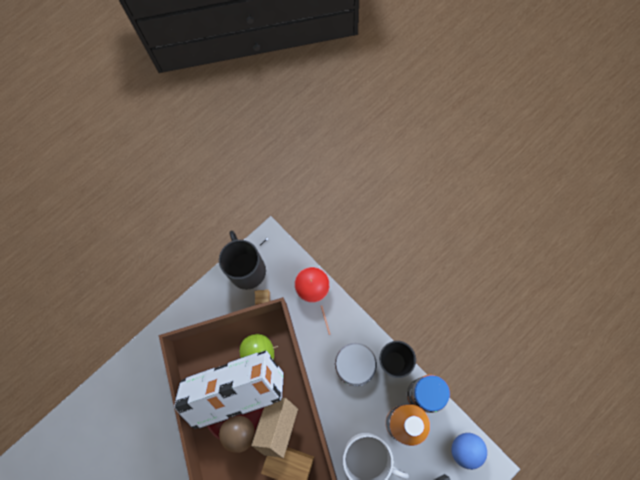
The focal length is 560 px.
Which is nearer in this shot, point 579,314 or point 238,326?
point 238,326

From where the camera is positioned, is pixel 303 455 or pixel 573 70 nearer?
pixel 303 455

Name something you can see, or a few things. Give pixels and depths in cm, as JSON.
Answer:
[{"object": "mug", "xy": [242, 263], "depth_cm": 123.4}, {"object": "box", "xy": [275, 428], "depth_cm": 102.2}]

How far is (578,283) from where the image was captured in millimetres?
1975

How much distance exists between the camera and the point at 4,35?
7.818ft

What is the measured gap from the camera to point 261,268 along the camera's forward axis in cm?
116.8

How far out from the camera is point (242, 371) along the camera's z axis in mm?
1031

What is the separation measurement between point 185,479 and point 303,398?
0.279 meters

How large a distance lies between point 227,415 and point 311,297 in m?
0.280

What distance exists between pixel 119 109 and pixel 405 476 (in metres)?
1.827

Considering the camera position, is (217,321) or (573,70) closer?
(217,321)

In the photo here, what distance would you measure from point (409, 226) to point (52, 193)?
136.1 cm

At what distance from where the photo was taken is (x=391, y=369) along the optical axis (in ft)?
3.791

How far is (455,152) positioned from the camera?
214.0cm

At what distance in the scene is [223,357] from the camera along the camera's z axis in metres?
1.178

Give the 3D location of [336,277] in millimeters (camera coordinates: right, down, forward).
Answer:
(59, 134, 2018)

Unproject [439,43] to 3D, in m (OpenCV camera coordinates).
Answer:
(0.483, -0.795, 2.282)

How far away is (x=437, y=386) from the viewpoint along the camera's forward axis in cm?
102.3
